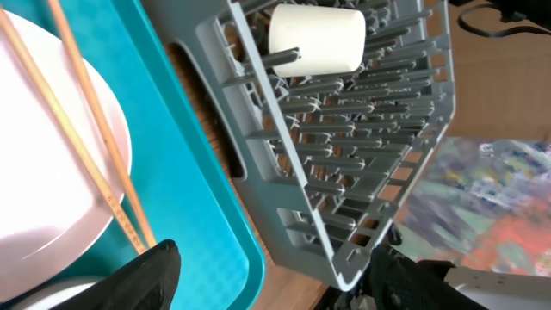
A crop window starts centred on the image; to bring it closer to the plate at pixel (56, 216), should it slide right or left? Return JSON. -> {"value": "left"}
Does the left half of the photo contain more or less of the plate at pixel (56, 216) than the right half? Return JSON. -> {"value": "more"}
